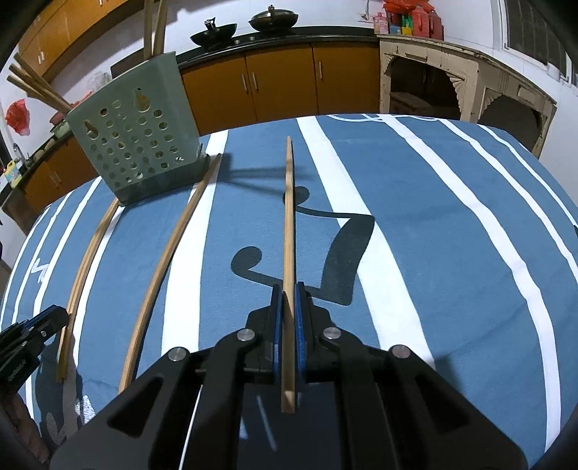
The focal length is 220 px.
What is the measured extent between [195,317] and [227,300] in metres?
0.025

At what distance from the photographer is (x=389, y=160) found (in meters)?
0.215

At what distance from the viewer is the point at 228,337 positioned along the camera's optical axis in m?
0.074

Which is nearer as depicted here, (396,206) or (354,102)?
(396,206)

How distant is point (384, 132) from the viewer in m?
0.260

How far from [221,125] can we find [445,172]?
134.0 centimetres

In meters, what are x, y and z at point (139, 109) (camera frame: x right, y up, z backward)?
(-0.138, 0.116, -0.147)

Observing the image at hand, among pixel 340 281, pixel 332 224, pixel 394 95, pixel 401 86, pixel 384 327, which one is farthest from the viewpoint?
pixel 401 86

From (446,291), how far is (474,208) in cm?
10.6

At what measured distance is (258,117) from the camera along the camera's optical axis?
1.228m

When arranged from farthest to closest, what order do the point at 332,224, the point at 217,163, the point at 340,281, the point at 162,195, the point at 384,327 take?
1. the point at 217,163
2. the point at 162,195
3. the point at 332,224
4. the point at 340,281
5. the point at 384,327

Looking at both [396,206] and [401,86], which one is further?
[401,86]

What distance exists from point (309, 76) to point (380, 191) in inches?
48.50

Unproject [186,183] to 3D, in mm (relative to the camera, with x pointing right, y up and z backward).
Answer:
(-114, 58, -225)

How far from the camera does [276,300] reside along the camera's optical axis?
0.328 ft

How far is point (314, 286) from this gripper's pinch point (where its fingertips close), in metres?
0.016

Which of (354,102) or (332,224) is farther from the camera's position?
(354,102)

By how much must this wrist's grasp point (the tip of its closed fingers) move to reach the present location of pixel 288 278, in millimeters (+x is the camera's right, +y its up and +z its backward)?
(-1, 10, -5)

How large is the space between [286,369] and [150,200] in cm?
22.7

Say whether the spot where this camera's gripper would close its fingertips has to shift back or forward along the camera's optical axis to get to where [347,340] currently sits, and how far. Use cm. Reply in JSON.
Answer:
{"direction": "back", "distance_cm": 5.8}

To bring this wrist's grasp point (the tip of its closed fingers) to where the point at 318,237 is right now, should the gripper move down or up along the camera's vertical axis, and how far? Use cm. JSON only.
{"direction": "up", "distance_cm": 3.5}

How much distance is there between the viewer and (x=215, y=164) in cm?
24.3

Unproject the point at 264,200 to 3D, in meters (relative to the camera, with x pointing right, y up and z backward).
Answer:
(-0.021, 0.029, -0.191)

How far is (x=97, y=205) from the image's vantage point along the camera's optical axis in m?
0.241

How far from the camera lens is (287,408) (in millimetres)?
86

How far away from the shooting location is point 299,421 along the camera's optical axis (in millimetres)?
83

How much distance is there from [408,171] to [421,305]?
145 millimetres
